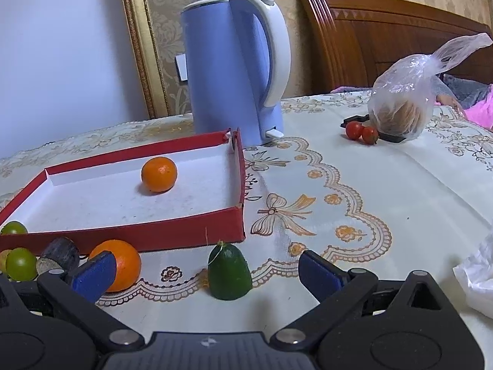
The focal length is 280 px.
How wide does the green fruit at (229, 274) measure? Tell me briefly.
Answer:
The green fruit at (229, 274) measures 28 millimetres across.
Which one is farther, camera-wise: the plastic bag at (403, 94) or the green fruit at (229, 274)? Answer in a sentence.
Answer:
As for the plastic bag at (403, 94) and the green fruit at (229, 274), the farther away is the plastic bag.
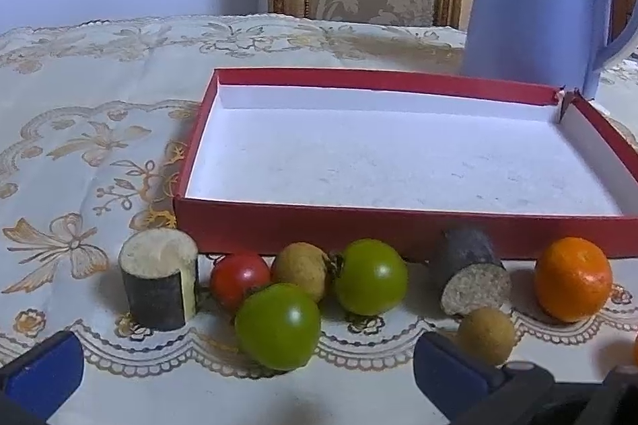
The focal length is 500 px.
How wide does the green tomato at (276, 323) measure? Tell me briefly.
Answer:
The green tomato at (276, 323) measures 34 millimetres across.
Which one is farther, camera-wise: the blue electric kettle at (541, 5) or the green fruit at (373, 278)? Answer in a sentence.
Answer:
As for the blue electric kettle at (541, 5) and the green fruit at (373, 278), the farther away is the blue electric kettle.
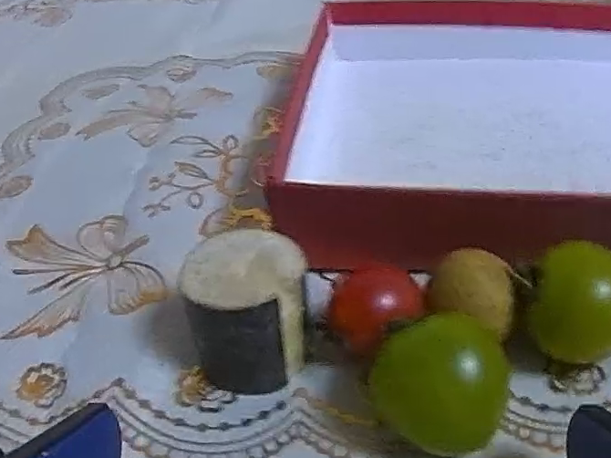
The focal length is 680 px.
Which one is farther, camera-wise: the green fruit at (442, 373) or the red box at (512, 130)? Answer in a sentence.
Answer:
As for the green fruit at (442, 373) and the red box at (512, 130), the farther away is the red box.
